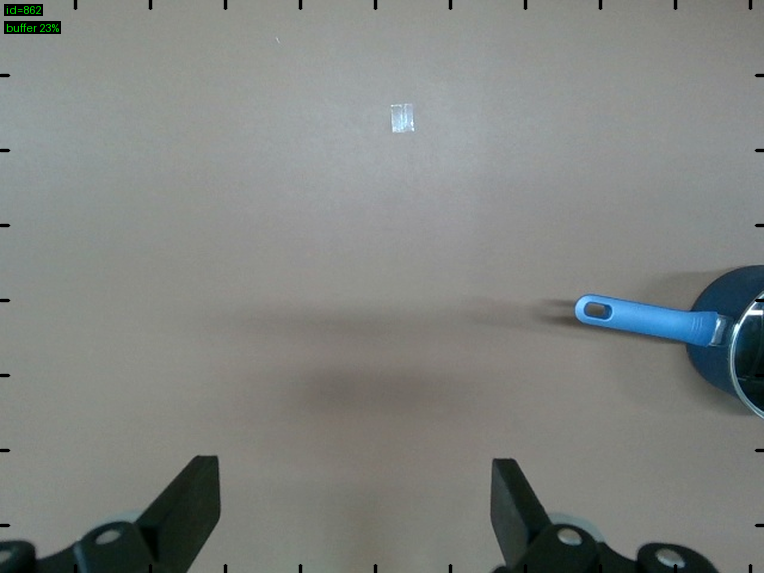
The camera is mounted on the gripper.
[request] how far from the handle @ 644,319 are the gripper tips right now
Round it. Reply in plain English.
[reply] Around 0.39 m, I'd say.
